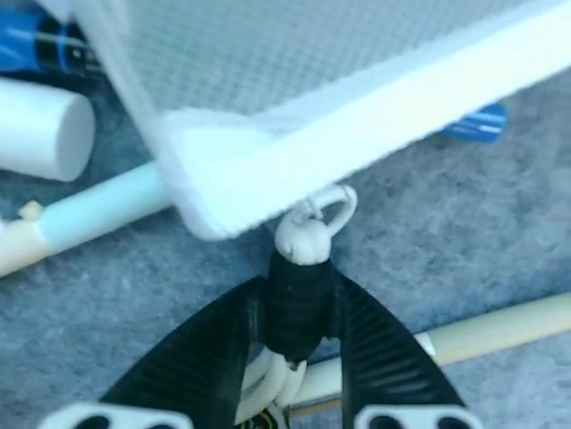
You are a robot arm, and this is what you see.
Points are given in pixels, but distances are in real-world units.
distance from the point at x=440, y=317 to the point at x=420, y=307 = 0.3 in
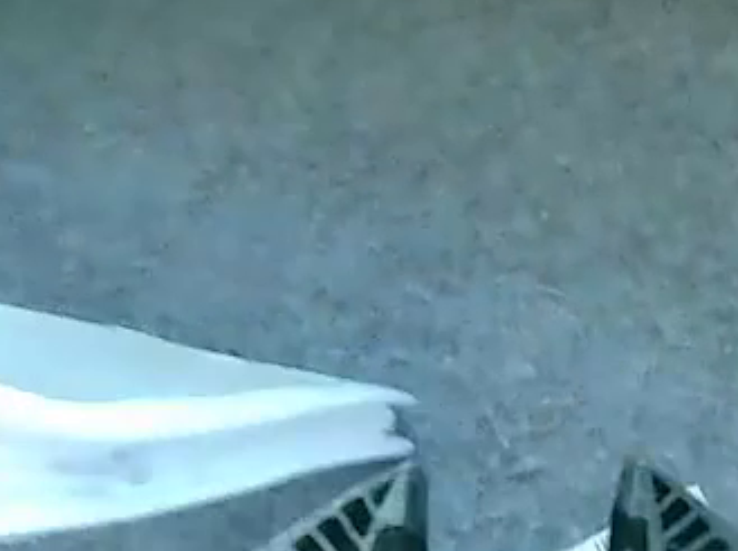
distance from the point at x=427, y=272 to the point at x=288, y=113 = 4.2 in
